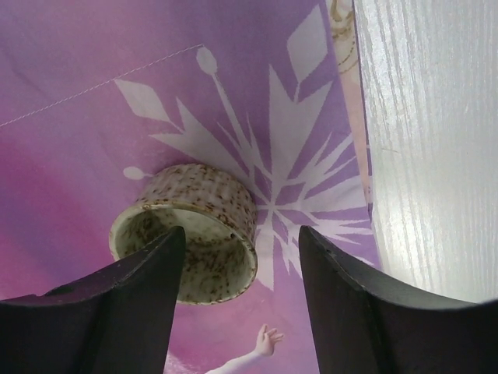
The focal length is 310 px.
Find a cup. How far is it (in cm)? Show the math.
Location: (198, 198)
Endpoints: (140, 196), (256, 272)
Apparent size = √((256 - 140)² + (272 - 196)²) = 139 px
Actual size ≈ 6.4 cm
Distance = focal length · actual size / apparent size = 310 · 6.4 / 139 = 14.3 cm
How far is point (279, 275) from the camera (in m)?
0.199
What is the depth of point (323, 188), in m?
0.158
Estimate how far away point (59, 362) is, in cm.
5.5
